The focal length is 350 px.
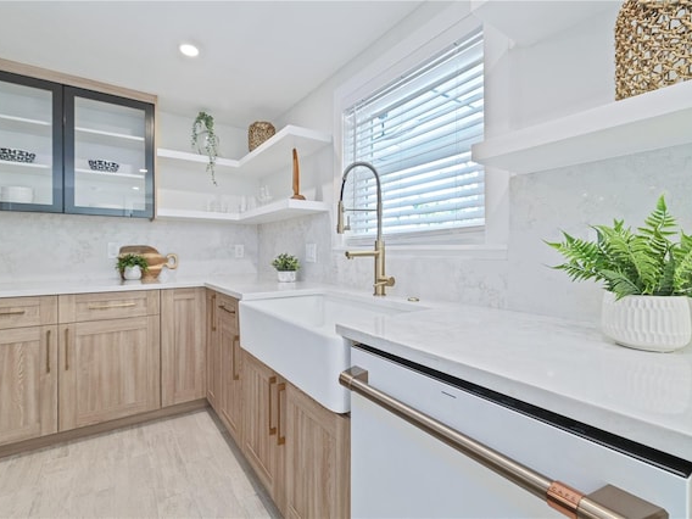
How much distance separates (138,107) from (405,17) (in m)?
1.93

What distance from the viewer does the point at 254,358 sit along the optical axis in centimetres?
158

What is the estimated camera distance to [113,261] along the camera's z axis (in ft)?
8.46

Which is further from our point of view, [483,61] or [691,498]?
[483,61]

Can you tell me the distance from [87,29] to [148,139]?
2.59ft

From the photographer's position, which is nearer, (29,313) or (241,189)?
(29,313)

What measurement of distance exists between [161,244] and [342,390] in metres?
2.40

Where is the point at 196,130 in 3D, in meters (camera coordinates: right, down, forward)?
(-1.27, -1.09, 2.89)

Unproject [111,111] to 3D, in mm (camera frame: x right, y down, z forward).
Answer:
(-1658, -1043, 2379)

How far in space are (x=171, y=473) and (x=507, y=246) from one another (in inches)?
75.7

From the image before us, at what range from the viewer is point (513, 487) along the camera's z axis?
1.82 ft

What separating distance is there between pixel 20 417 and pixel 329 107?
2559 millimetres

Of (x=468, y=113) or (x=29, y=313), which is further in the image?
(x=29, y=313)

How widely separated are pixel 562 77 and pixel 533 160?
319 mm

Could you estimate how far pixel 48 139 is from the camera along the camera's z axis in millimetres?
2157

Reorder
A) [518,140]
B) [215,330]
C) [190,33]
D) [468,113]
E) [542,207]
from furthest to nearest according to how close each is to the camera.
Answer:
[215,330] → [190,33] → [468,113] → [542,207] → [518,140]

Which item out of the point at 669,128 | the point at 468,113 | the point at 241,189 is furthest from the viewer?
the point at 241,189

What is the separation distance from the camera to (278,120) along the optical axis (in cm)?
289

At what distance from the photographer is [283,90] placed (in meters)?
2.43

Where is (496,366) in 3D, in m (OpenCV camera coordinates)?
(0.26, 0.19, 0.62)

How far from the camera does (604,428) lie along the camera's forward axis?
0.46m

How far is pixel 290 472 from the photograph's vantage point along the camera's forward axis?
1.27 m

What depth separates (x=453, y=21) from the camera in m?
1.45
